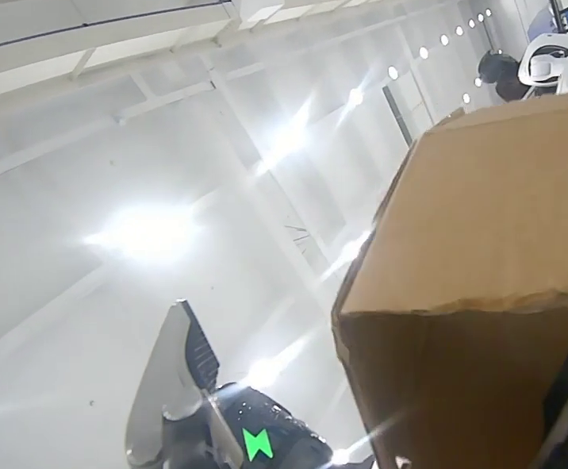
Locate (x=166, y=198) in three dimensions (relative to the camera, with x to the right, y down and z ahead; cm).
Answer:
(-114.6, -34.6, 432.6)

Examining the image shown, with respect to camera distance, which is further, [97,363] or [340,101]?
[340,101]

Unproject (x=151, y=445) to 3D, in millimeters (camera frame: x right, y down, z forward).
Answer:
(-29, 46, 85)

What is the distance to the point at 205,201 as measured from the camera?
175.75 inches

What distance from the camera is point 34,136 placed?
3.895 metres

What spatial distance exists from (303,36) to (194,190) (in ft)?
9.079

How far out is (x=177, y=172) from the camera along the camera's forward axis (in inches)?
175.04

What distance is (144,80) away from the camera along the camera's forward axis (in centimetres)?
443.6

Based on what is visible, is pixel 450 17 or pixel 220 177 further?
pixel 450 17

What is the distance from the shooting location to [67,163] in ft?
13.089

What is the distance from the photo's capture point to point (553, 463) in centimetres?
5.6

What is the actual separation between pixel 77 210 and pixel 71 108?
0.963 m

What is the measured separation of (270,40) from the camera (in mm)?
5271

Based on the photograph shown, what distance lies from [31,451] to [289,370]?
2426mm

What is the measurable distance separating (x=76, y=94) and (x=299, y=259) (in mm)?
2756

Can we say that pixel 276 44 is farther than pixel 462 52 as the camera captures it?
No

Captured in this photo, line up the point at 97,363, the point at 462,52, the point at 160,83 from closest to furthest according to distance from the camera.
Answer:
the point at 97,363 → the point at 160,83 → the point at 462,52

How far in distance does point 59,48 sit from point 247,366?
336.8 cm

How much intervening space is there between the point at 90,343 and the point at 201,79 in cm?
300.4

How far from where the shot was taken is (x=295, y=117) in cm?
518.0

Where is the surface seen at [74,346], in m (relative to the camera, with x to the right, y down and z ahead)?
(-1.846, 1.017, 3.751)

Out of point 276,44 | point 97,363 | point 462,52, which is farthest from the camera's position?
point 462,52

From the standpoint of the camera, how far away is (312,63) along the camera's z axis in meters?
5.530
